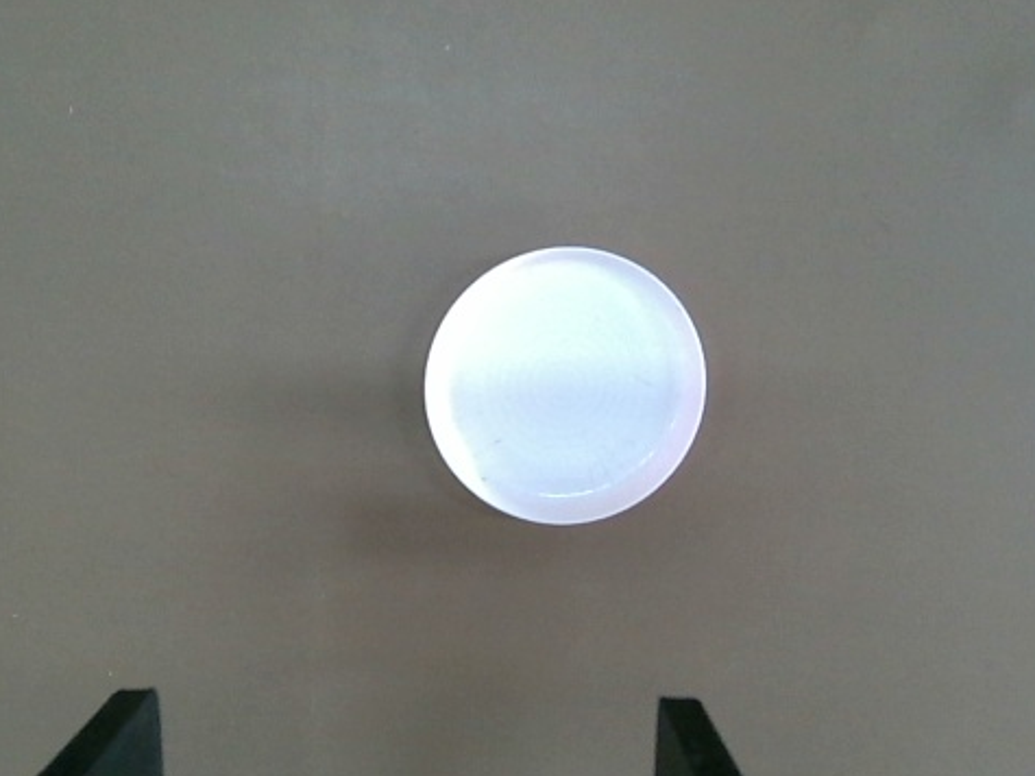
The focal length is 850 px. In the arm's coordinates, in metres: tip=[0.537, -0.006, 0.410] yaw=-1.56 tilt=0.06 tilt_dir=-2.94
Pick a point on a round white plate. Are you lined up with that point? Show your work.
Round white plate: at (563, 384)
Where the gripper would land: (441, 393)
Gap right in the image ≈ 0.081 m
Gap up in the image ≈ 0.003 m
Image right, in the arm's axes = (cos(yaw), sin(yaw)) = (cos(-1.56), sin(-1.56)) = (0.011, -1.000)
Image up, in the arm's axes = (-sin(yaw), cos(yaw)) = (1.000, 0.011)
Move = gap right × image right + gap up × image up = 0.081 × (0.011, -1.000) + 0.003 × (1.000, 0.011) = (0.004, -0.081) m
Target = tip + move = (0.537, -0.006) + (0.004, -0.081) = (0.541, -0.087) m
Distance to move = √(0.004² + (-0.081)²) = 0.081 m
Lined up (within 0.02 m)? 0.081 ≥ 0.02, so no
